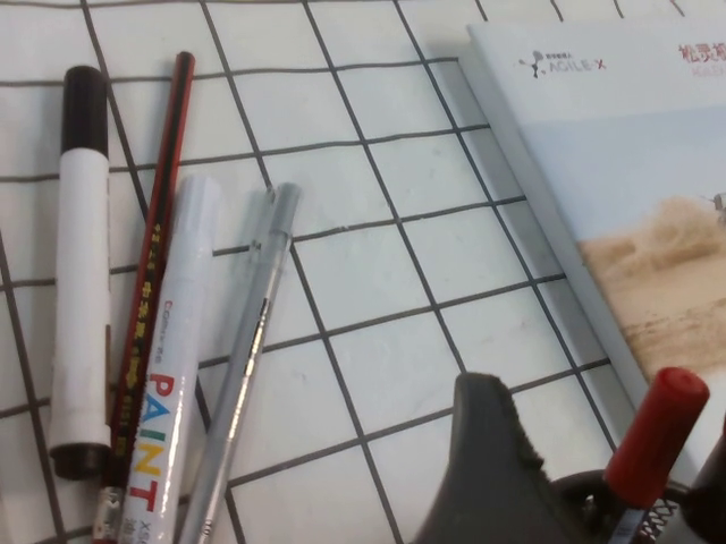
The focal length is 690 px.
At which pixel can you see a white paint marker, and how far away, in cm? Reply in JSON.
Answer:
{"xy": [171, 387], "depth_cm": 20.5}

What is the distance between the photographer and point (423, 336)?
0.256 metres

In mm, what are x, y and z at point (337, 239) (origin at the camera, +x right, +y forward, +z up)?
(-7, 263, 16)

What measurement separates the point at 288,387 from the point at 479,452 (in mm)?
152

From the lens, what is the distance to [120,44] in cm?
27.2

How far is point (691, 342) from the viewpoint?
0.892 ft

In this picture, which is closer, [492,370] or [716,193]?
[492,370]

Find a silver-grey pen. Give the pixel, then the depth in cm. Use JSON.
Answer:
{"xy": [244, 353], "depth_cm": 22.6}

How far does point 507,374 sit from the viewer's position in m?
0.260

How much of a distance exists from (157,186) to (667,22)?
287 mm

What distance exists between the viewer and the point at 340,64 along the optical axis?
0.305m

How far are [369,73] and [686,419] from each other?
0.215 metres

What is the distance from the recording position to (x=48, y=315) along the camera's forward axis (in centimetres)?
21.7

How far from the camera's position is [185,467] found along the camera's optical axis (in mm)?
209

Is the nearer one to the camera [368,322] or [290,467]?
[290,467]

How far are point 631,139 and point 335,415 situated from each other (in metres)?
0.191

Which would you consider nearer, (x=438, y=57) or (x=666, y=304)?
(x=666, y=304)

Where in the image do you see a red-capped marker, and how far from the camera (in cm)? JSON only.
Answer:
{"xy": [658, 418], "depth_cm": 14.4}

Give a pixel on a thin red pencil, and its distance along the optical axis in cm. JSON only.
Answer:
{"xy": [153, 217], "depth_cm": 23.8}

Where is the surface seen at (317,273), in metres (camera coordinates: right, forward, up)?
(-0.014, 0.254, 0.003)

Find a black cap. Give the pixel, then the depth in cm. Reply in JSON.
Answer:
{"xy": [85, 110], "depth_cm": 23.9}

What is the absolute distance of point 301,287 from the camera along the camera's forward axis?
249mm
